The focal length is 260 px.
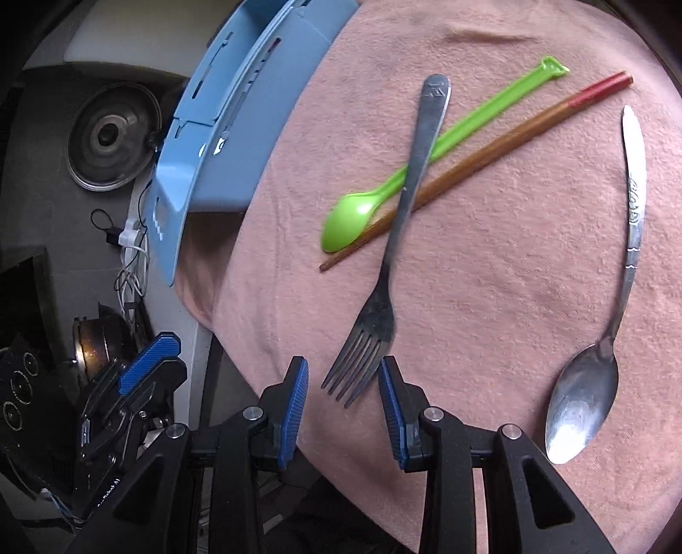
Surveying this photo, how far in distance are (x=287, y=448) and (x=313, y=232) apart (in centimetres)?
11.9

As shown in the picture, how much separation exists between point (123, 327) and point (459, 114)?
2.719 ft

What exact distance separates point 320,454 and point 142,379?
132 millimetres

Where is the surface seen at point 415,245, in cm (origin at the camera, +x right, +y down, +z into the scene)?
(3.4, -2.3, 11.7)

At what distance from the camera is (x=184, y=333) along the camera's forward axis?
1.223 ft

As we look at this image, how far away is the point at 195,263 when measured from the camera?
30.1 cm

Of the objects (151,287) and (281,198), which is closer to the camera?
(281,198)

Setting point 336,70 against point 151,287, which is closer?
point 336,70

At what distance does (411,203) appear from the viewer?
113mm

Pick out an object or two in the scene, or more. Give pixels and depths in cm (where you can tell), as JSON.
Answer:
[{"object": "metal fork", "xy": [403, 203], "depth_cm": 11.5}, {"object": "metal spoon", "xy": [631, 239]}, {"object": "green plastic spoon", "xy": [354, 212], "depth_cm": 12.9}, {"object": "pinkish-brown towel", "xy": [512, 264], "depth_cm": 9.1}, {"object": "brown chopstick", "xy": [478, 158], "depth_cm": 9.2}]

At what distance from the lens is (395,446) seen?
0.073 meters

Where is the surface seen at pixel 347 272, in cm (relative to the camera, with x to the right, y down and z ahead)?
(0.2, -1.3, 14.2)

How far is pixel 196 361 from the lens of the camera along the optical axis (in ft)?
1.202

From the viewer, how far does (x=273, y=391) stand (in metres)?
0.094

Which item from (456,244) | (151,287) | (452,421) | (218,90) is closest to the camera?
(452,421)

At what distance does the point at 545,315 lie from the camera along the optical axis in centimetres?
8.3

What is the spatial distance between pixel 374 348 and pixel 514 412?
0.077 metres

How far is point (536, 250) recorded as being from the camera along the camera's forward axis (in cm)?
8.4
